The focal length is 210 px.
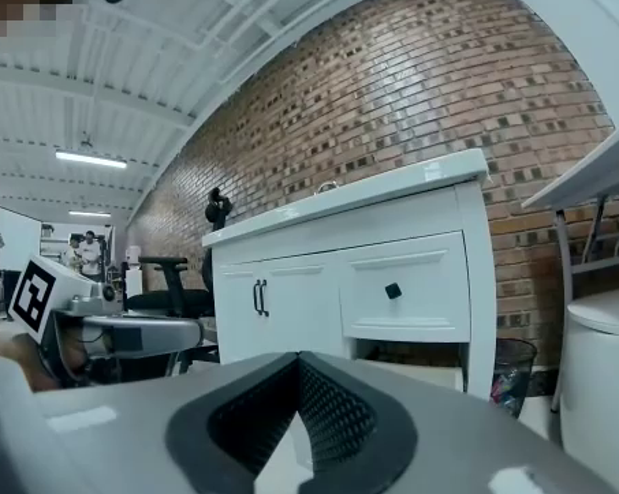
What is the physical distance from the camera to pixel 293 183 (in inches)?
47.14

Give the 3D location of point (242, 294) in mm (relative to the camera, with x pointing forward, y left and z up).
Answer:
(753, 256, -181)

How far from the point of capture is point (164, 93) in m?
1.821

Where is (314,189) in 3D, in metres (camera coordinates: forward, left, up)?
(1.104, -0.031, 0.317)

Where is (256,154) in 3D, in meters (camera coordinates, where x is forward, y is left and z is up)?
(1.406, 0.383, 0.676)

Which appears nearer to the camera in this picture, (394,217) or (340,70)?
(394,217)

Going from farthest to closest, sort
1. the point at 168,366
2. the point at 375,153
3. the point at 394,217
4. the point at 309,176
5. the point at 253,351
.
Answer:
the point at 309,176, the point at 375,153, the point at 253,351, the point at 394,217, the point at 168,366

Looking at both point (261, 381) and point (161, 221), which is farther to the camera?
point (161, 221)

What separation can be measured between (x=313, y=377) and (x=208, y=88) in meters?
2.884

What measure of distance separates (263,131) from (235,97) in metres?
0.713

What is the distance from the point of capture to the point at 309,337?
56.4cm

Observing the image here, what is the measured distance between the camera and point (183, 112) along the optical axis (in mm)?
2181

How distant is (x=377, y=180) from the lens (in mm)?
422

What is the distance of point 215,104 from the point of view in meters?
1.850

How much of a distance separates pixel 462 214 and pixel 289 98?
1.349 meters

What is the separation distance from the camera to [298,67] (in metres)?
1.174

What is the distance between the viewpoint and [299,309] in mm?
586

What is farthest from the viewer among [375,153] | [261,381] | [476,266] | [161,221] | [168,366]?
[161,221]

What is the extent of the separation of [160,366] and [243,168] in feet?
5.158

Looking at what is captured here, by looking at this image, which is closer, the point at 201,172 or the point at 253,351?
the point at 253,351

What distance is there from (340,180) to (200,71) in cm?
214.5

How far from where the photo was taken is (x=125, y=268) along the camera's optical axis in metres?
3.223

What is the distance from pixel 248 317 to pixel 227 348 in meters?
0.257
